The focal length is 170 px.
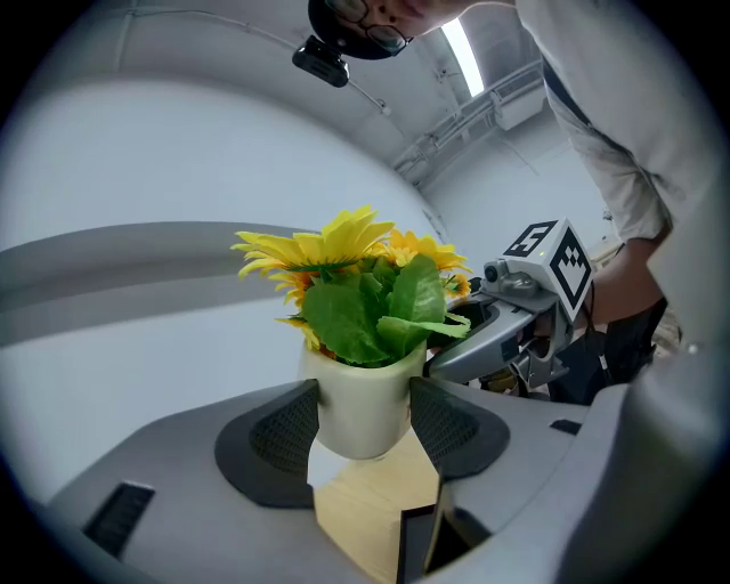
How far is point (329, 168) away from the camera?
34.50 inches

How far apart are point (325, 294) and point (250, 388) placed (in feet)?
1.55

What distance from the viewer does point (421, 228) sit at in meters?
1.66

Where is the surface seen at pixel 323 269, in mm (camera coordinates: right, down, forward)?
(-25, -14, 101)

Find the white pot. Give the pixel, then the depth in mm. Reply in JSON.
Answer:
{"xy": [363, 399], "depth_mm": 86}

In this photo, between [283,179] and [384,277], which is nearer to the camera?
[384,277]

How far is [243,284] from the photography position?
18.78 inches

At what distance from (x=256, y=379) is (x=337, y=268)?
1.569ft

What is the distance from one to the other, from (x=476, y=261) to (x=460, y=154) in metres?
2.05

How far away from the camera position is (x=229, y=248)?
17.03 inches

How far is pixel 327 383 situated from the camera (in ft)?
0.29

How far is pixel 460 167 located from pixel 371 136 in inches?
74.81

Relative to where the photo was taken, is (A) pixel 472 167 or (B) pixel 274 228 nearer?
(B) pixel 274 228

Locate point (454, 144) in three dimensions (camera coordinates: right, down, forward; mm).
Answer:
(1555, -2582, 2203)

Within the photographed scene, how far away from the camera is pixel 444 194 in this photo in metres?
2.79

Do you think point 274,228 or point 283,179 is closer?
point 274,228

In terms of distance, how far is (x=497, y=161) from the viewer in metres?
2.07

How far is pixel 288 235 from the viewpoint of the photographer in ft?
1.66

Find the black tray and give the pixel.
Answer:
(424, 545)
